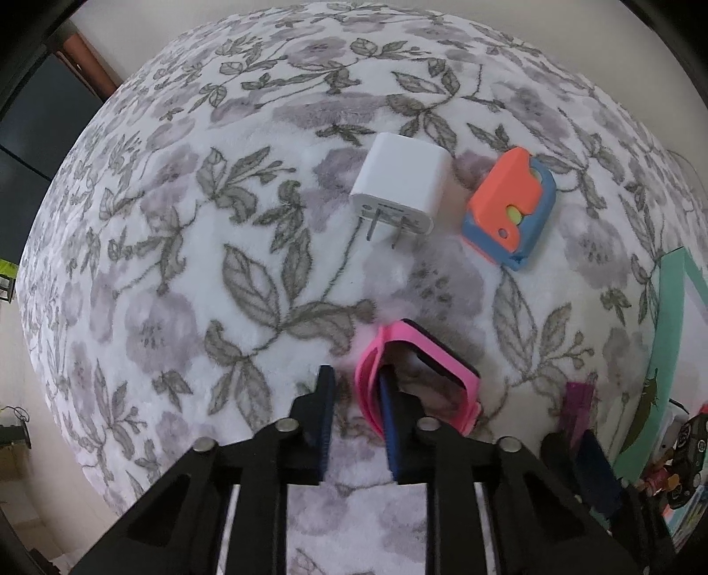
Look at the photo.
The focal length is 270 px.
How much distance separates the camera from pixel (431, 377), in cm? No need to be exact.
12 cm.
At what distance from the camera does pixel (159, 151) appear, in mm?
174 mm.
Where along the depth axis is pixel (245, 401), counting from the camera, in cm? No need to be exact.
13 cm.
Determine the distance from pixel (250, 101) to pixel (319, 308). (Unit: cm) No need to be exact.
19 cm.
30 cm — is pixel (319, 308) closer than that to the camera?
Yes.
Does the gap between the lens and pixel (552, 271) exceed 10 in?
No.
